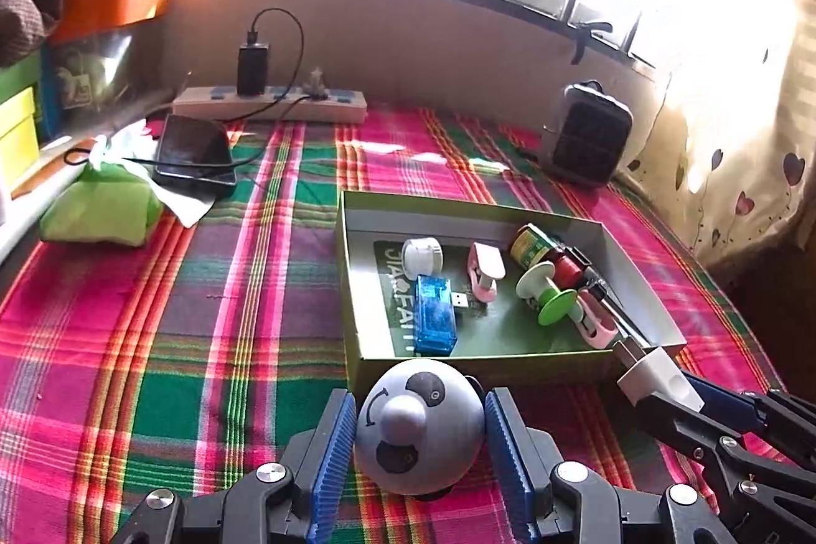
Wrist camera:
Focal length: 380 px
How far should the jaws open to grab the round white panda-faced toy seen at (419,422)? Measure in mm. Reply in plain English.

Somewhere near 39 mm.

How far apart are the green shallow box seen at (378,232) and the round white panda-faced toy seen at (419,422) in real space, point to point? Measure in mm. Reply in plain English.

About 202 mm.

Which one is closer up, the round white panda-faced toy seen at (419,422) or the plaid cloth seen at (174,361)? Reply in plain English.

The round white panda-faced toy is the nearer one.

What's the z-distance of the green pouch seen at (108,206) from the camera? Measure in mm. Reply in plain English.

It's roughly 189 mm from the lens.

